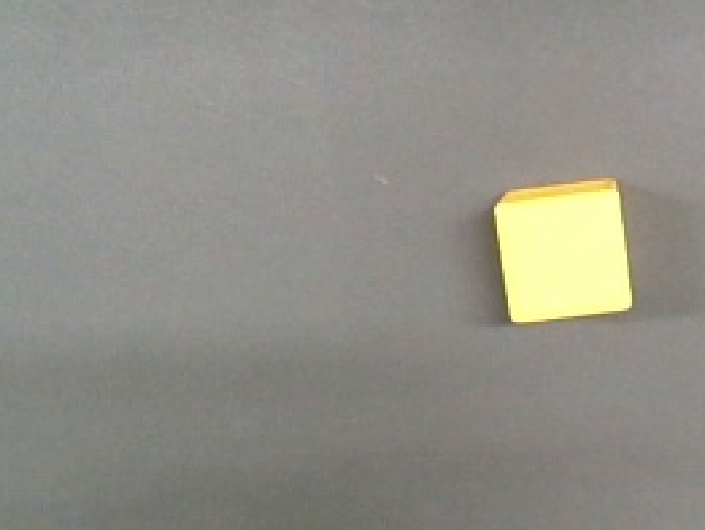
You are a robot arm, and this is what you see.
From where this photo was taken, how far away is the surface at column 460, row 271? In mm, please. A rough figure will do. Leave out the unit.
478
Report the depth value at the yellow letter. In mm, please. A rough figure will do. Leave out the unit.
no yellow letter in view
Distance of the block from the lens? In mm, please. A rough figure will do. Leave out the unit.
416
